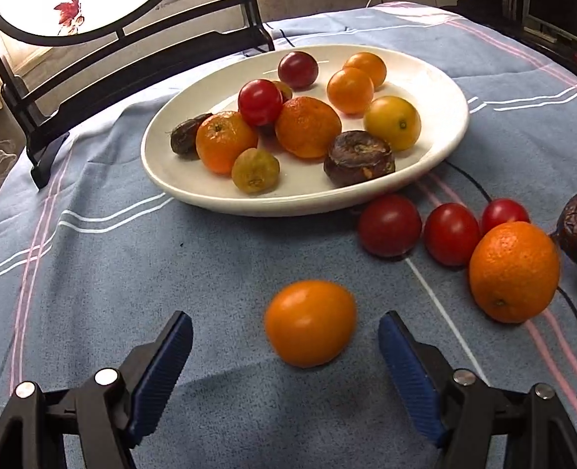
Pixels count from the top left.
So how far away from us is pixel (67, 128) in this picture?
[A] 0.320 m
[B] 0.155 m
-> A
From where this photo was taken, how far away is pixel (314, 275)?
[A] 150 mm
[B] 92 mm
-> A
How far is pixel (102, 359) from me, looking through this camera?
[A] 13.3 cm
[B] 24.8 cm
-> A
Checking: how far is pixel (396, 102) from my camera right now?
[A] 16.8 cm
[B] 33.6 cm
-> A
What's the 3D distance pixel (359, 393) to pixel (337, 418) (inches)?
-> 0.6 in
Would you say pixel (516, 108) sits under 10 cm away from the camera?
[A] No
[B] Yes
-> A
